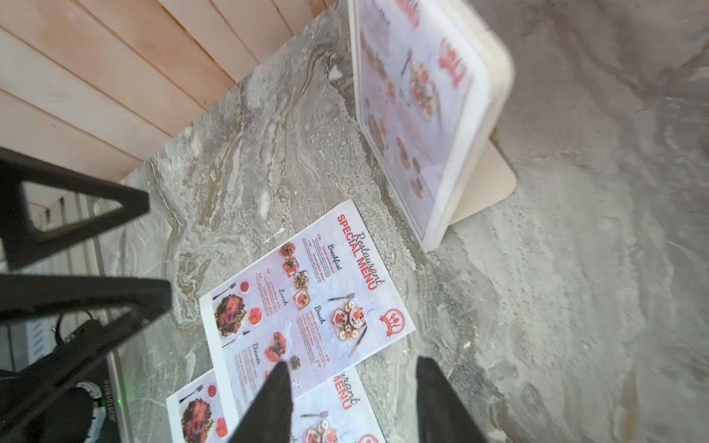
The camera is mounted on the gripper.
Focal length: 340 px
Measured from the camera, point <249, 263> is 393 mm away.
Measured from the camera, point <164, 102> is 479 mm away.
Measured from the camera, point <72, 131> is 453 mm away.
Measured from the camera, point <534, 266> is 297 mm away.
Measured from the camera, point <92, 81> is 419 mm away.
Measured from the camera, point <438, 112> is 186 mm away.
